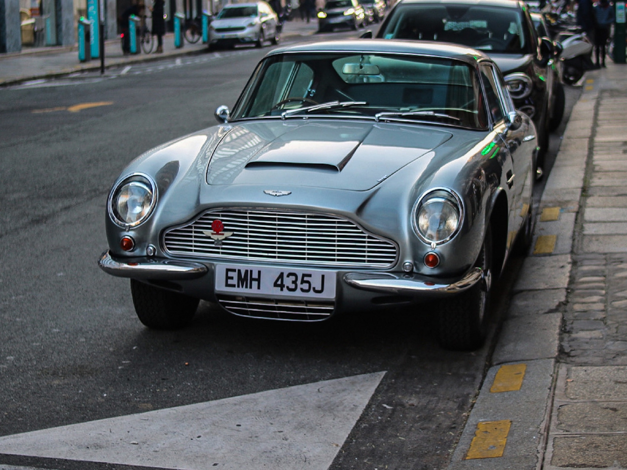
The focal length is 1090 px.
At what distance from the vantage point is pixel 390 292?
15.5 feet

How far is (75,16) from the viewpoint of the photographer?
1504 inches

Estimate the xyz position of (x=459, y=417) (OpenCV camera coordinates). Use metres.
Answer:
(0.58, 0.73, 4.42)

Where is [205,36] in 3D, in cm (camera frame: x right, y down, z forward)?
(-406, -744, 4077)

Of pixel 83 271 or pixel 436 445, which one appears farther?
pixel 83 271

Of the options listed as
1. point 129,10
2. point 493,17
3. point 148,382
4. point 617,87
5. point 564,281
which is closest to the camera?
point 148,382

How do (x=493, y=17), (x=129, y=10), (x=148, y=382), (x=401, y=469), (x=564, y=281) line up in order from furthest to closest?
(x=129, y=10) > (x=493, y=17) > (x=564, y=281) > (x=148, y=382) > (x=401, y=469)

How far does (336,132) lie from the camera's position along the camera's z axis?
18.6 feet

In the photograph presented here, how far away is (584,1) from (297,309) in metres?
20.8

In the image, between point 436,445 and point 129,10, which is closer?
point 436,445

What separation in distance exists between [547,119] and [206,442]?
8.49 meters

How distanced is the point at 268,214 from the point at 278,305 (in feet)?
1.36

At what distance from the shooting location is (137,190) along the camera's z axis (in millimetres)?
5206

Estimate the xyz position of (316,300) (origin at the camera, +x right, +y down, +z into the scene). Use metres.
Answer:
(0.01, 0.29, 4.81)

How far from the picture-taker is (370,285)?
186 inches

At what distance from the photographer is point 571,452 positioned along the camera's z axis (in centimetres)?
381

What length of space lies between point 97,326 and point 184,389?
1.10 meters

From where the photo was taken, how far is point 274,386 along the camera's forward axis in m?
4.74

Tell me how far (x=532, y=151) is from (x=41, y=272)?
323cm

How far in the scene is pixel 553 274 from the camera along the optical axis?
21.0 feet

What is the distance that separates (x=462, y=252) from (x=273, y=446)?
4.33 ft

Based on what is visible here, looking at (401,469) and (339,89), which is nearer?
(401,469)

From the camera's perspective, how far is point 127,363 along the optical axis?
503 centimetres
